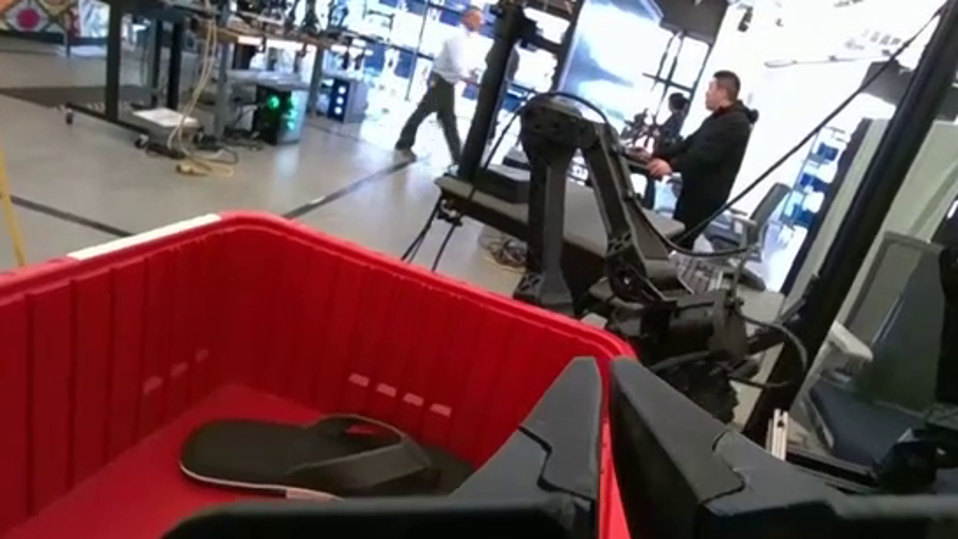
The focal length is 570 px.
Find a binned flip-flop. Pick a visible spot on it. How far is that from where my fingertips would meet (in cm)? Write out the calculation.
Where the fingertips would meet: at (601, 376), depth ≈ 11.0 cm
Binned flip-flop: at (299, 455), depth ≈ 55.0 cm
Forward = object depth − fingertip depth = 55.0 − 11.0 = 44.0 cm
Right of the fingertips ≈ -25.3 cm
Down from the fingertips ≈ 15.5 cm
Total distance = √(forward² + right² + down²) = √(44.0² + (-25.3)² + 15.5²) = 53.1 cm
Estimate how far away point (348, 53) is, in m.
5.661
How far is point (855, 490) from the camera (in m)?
0.815
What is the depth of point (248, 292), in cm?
59.3
